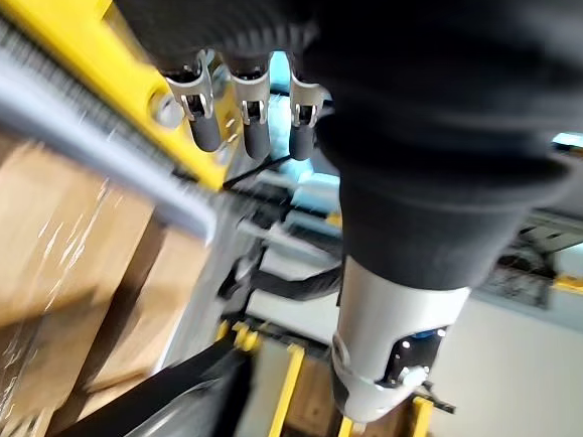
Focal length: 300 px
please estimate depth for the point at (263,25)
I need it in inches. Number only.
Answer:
2.5
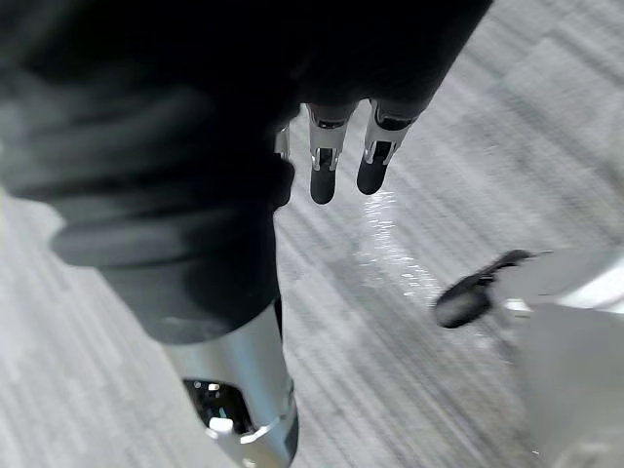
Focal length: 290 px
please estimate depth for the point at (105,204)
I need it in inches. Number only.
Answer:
1.9
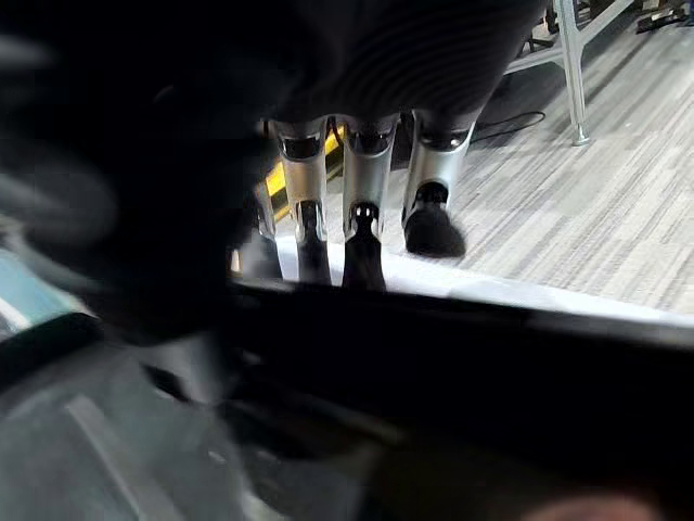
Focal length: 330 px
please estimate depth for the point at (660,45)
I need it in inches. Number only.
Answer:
54.0
